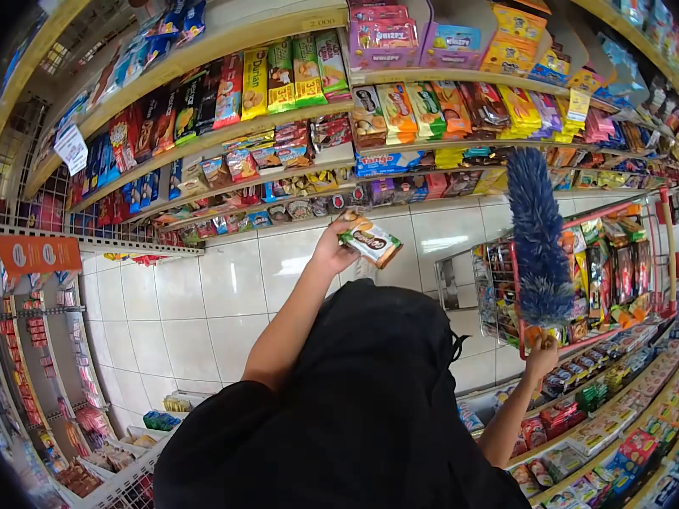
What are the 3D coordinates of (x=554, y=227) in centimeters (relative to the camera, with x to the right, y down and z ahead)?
(46.9, -6.0, 42.9)

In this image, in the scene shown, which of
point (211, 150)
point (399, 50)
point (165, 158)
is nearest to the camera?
point (399, 50)

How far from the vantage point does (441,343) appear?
1.347 ft

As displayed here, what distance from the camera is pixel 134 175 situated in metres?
0.48

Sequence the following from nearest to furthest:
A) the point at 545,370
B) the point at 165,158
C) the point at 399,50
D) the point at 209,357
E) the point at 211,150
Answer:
the point at 399,50 < the point at 545,370 < the point at 165,158 < the point at 211,150 < the point at 209,357

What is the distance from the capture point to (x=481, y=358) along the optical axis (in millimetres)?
1158

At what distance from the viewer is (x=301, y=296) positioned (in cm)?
40.8

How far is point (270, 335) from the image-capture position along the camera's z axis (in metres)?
0.37

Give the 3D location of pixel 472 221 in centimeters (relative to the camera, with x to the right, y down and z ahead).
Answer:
(69.1, -17.6, 123.5)

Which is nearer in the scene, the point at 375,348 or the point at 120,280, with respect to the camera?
the point at 375,348

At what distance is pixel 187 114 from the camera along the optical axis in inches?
16.59

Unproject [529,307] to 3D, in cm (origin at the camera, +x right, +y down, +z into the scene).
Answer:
(41.7, 11.9, 45.9)

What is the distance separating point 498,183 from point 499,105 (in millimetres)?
636

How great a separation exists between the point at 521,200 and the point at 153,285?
1835 millimetres

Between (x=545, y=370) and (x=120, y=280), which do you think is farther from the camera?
(x=120, y=280)

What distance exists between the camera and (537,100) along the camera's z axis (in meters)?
0.42

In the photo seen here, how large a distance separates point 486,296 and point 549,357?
0.32 m

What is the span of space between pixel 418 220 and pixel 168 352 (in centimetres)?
170.1

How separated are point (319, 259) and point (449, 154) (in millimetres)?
565

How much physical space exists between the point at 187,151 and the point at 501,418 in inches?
32.85

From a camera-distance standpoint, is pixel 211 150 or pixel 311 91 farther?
pixel 211 150

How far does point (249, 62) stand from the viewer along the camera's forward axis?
408 millimetres

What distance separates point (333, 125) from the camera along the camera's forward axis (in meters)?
0.65
